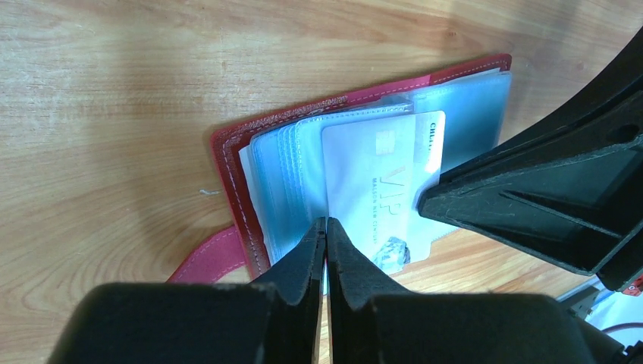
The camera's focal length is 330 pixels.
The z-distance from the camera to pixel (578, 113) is 13.5 cm.
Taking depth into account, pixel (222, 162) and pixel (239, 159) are 0.6 cm apart.
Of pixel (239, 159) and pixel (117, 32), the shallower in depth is pixel (117, 32).
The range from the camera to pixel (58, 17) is 8.6 cm.
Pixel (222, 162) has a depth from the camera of 12.1 cm.
